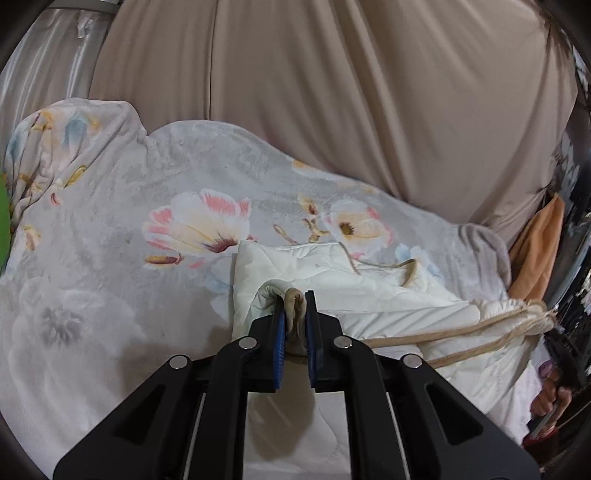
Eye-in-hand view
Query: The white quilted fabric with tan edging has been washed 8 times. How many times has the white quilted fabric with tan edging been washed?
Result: 8 times
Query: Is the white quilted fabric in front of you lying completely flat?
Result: No, it's bunched up
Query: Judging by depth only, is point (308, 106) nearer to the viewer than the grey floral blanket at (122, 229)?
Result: No.
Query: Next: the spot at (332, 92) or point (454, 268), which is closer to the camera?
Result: The spot at (332, 92).
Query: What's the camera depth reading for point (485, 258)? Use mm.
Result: Roughly 582 millimeters.
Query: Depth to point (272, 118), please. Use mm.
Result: Roughly 516 millimeters.
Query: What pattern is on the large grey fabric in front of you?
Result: Large flowers
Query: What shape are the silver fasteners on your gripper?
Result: Round
